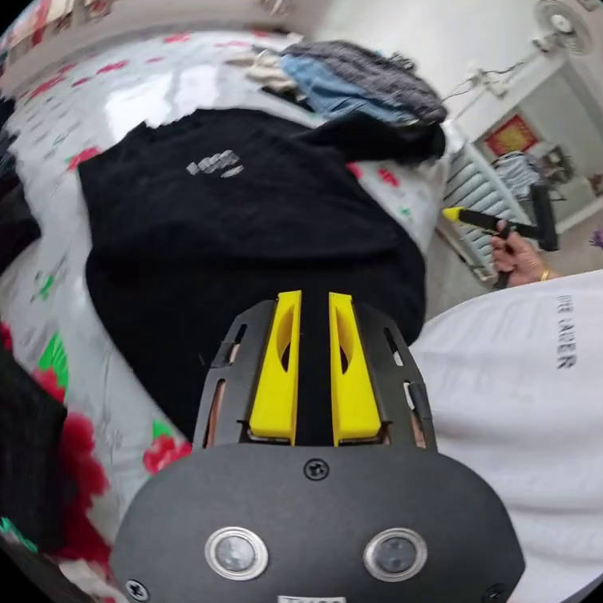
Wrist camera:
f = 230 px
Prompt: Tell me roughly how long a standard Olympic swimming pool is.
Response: An Olympic swimming pool is 50 metres long.

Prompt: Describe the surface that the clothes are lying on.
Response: A white cover with red flowers

Prompt: Which one is less deep in the scene, the spot at pixel (265, 285) or the spot at (479, 184)?
Response: spot at pixel (265, 285)

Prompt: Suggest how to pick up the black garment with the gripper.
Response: Pinch an edge and lift gently

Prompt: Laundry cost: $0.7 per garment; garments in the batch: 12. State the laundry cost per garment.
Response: The laundry cost is $0.7 per garment.

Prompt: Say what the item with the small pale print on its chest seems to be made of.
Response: Soft fabric

Prompt: Estimate how far from the lens the spot at pixel (202, 289) is. Give it in inches.
Response: 10.7

